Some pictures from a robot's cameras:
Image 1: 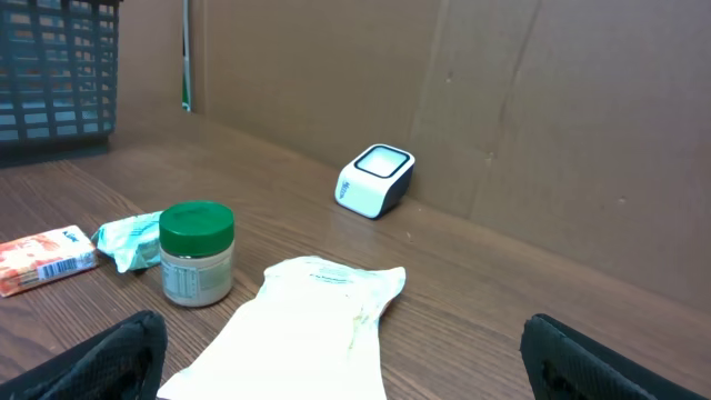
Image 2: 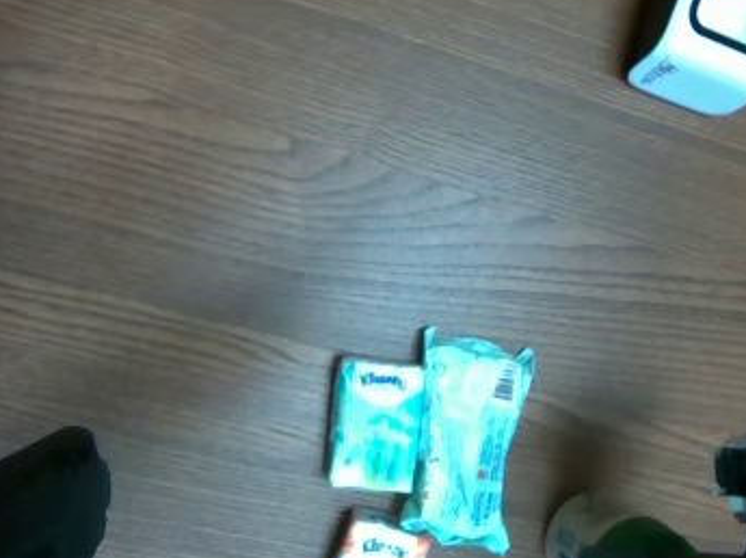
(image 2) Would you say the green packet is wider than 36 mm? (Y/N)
Y.
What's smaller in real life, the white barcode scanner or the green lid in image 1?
The green lid.
